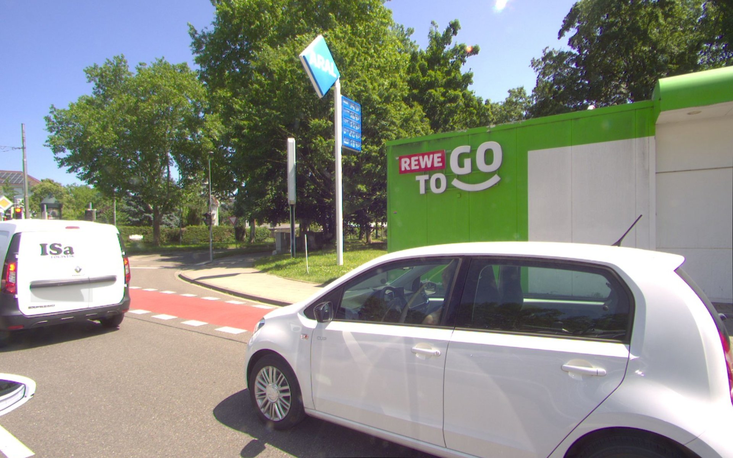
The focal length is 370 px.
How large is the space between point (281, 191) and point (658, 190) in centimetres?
2015

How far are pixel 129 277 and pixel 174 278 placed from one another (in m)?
8.94

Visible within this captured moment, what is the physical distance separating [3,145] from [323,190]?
2683cm

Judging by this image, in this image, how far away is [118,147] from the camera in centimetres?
3455

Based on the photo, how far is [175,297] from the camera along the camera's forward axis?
9.74 meters

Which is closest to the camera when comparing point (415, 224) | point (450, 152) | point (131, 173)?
point (450, 152)

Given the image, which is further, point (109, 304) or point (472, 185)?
point (472, 185)

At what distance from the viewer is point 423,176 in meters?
9.60

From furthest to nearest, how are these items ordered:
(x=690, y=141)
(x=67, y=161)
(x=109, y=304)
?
(x=67, y=161)
(x=690, y=141)
(x=109, y=304)

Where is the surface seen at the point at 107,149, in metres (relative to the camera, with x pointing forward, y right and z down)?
(37.20, -25.70, -8.22)

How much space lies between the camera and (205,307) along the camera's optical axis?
828cm

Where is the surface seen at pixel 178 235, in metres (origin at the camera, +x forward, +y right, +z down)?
(57.99, -29.25, -0.04)

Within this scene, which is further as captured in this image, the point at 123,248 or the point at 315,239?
the point at 315,239

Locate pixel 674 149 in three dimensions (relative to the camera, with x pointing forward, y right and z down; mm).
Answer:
(7183, 5891, -1603)

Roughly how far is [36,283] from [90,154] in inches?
1585

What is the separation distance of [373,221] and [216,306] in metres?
22.6

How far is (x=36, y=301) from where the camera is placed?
523 cm

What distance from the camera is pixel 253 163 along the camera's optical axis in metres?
21.6

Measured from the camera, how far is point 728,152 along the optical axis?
6762 millimetres

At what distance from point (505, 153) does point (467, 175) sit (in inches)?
38.9

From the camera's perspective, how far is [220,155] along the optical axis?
45296 millimetres

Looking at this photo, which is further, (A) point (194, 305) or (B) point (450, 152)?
(B) point (450, 152)

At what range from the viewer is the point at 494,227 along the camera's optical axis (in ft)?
28.8
